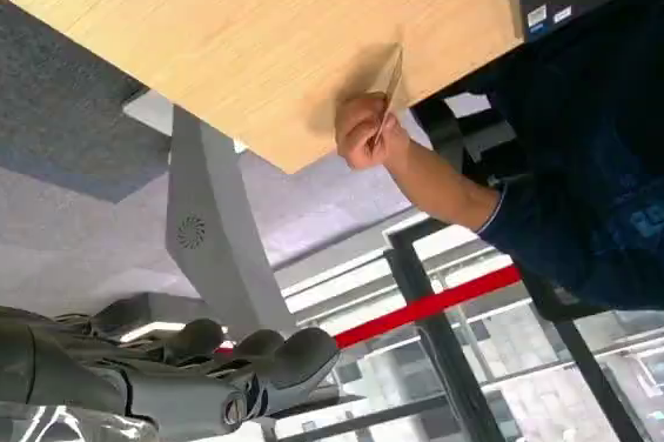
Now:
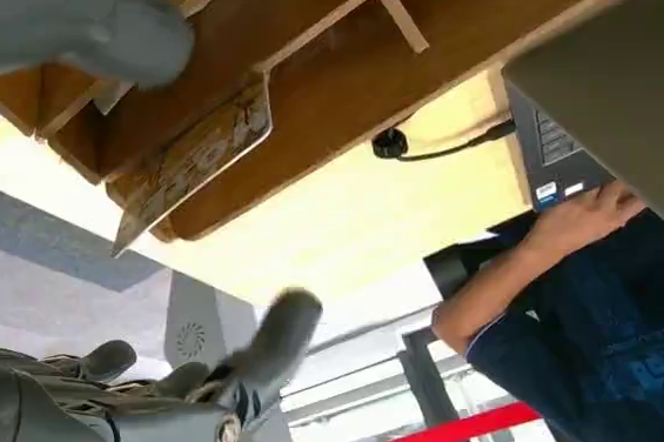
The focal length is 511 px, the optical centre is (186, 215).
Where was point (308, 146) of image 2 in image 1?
out of view
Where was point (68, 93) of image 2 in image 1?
out of view
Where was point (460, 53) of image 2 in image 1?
out of view
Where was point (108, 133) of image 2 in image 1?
out of view
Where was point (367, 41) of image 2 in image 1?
out of view
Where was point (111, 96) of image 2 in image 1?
out of view
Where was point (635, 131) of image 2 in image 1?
out of view
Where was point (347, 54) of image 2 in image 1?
out of view
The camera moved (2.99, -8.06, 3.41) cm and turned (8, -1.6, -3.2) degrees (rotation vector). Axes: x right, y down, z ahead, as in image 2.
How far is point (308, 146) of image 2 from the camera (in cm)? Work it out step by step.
In image 1: out of view, so can't triangulate
Depth: about 14.9 cm
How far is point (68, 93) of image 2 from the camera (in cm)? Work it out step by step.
In image 1: out of view, so can't triangulate
Depth: about 15.8 cm
